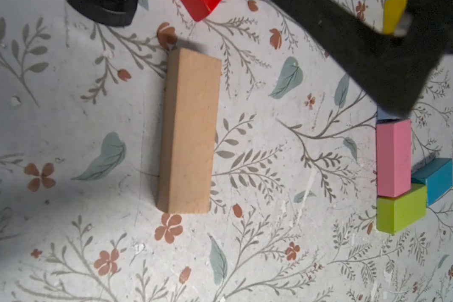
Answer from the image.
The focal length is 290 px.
**Question:** Could you tell me the width of the wood block located at [193, 70]?
**Answer:** 2.7 centimetres

